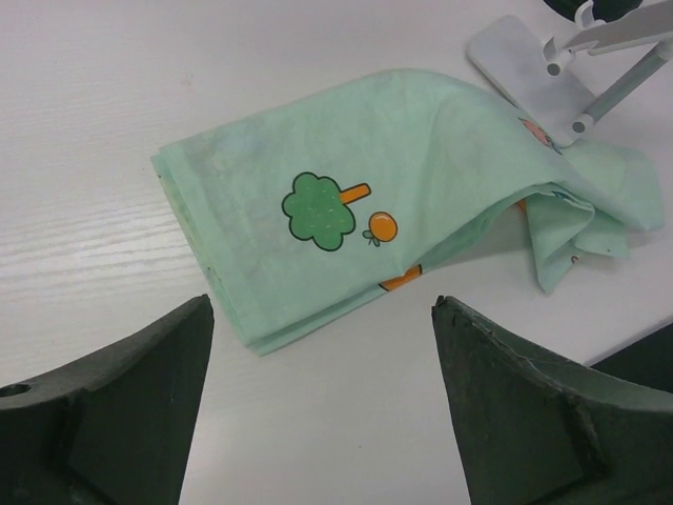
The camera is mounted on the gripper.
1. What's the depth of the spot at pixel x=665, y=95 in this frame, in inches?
about 15 inches
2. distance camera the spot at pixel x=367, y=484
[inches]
about 10 inches
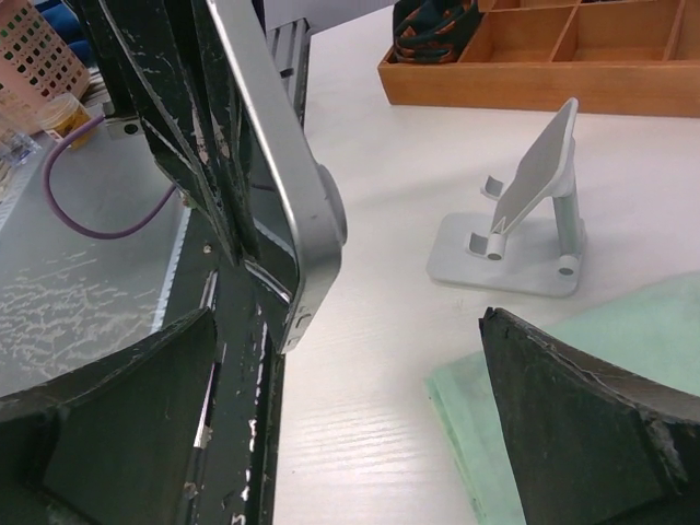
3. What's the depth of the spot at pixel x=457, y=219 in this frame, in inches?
about 16 inches
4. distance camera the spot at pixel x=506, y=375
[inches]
about 5 inches
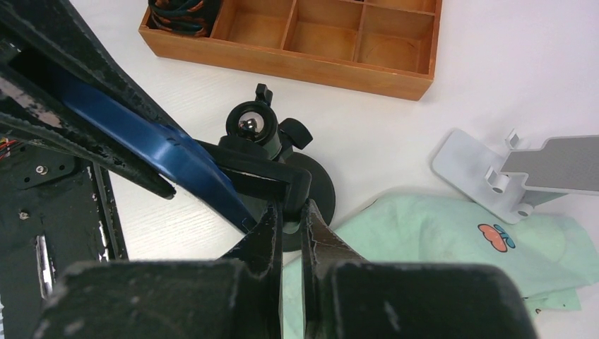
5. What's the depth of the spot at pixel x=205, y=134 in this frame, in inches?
about 15 inches
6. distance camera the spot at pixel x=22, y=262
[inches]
about 13 inches
